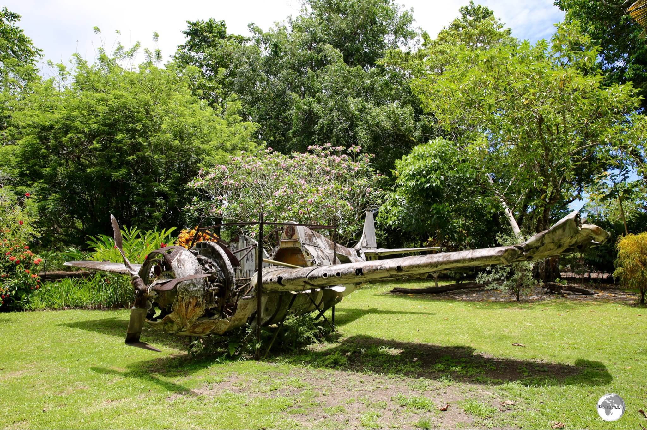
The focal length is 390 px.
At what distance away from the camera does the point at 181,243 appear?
12094 mm

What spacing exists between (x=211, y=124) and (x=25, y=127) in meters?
7.04

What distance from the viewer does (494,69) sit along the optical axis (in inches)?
484

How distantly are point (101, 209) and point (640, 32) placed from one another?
71.0 feet

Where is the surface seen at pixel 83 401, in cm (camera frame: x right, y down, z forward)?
(-285, 223, 465)

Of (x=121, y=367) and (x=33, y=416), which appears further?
(x=121, y=367)

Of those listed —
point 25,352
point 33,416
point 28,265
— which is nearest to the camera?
point 33,416

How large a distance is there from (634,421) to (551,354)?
8.30 feet

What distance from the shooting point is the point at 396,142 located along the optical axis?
2059 cm

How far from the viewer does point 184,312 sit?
213 inches

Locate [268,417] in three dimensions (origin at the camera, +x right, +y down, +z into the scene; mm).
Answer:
(-586, 2153, 4148)

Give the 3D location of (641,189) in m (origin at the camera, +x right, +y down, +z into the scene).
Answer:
(10.80, -0.87, 13.27)

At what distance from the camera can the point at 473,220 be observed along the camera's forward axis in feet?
55.2

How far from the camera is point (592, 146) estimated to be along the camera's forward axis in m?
13.2

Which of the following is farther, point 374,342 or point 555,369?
point 374,342

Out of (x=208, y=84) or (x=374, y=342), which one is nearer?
(x=374, y=342)

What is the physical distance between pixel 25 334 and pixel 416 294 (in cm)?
1195

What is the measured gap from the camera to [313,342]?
7.39 meters

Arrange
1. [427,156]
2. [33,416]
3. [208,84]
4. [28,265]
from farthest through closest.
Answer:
[208,84] > [427,156] > [28,265] > [33,416]

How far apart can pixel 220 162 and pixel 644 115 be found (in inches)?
661

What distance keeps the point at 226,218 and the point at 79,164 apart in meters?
7.28

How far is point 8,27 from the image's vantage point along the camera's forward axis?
21547 millimetres

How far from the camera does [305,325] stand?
727cm
